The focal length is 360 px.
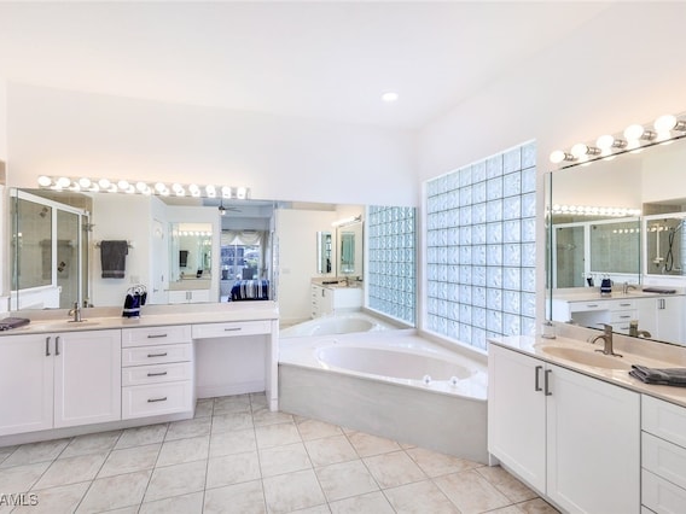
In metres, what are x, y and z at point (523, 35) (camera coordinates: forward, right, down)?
(2.29, 1.14, -1.40)

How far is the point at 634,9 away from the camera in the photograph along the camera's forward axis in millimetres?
1953

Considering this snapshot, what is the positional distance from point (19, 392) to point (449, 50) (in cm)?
376

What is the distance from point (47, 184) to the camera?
2933mm

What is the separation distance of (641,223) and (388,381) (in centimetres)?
183

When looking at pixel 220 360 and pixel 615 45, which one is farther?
pixel 220 360

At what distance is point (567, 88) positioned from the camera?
2323 mm

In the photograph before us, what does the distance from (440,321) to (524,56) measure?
2401mm

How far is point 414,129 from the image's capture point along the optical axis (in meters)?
3.91

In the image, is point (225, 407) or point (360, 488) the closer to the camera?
point (360, 488)

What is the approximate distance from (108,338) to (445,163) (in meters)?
3.22

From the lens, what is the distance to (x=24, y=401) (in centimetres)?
250

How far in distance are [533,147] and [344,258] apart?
6.91 ft

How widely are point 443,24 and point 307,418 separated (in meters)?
2.98

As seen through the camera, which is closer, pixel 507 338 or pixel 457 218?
pixel 507 338

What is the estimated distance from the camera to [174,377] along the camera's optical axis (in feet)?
9.27

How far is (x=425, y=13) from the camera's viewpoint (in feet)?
6.87

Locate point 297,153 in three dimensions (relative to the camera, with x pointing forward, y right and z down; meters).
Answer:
(3.58, -0.45, -1.02)

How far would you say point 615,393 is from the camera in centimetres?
161

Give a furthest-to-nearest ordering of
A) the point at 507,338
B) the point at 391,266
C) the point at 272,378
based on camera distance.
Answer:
1. the point at 391,266
2. the point at 272,378
3. the point at 507,338

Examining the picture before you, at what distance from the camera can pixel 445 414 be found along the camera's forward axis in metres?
2.48

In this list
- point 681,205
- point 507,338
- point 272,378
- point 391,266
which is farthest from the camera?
point 391,266

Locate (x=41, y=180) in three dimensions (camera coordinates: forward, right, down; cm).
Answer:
(292, -244, -62)
